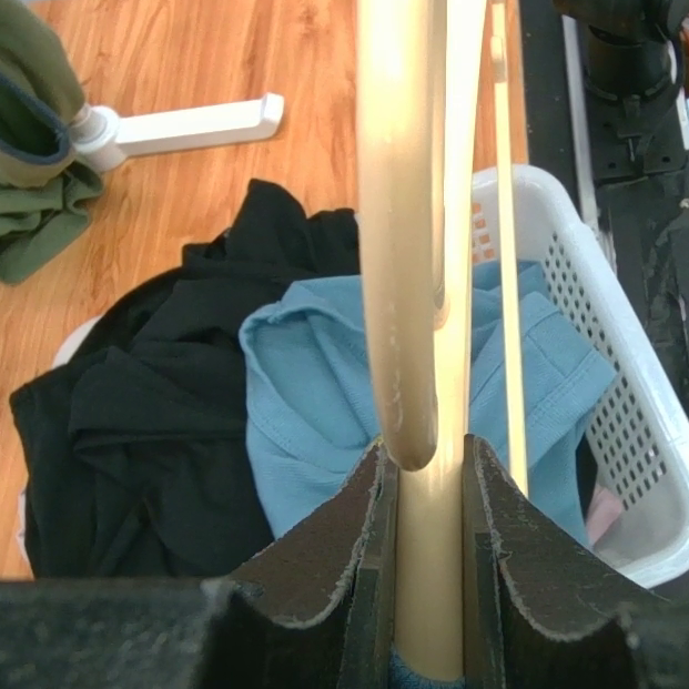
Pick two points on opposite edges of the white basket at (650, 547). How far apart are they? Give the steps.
True size ≈ 22.2 cm
Edges: (570, 202), (668, 579)
Size in pixels = √((668 - 570)² + (579 - 202)²) = 390 px
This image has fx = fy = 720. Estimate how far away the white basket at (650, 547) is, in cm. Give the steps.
Depth = focal length × true size / size in pixels = 720 × 22.2 / 390 = 41.0 cm
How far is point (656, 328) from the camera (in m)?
0.50
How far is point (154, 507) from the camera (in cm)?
37.8
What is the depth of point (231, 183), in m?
0.64
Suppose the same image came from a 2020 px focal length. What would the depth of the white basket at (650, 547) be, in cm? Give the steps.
Depth = focal length × true size / size in pixels = 2020 × 22.2 / 390 = 115.0 cm
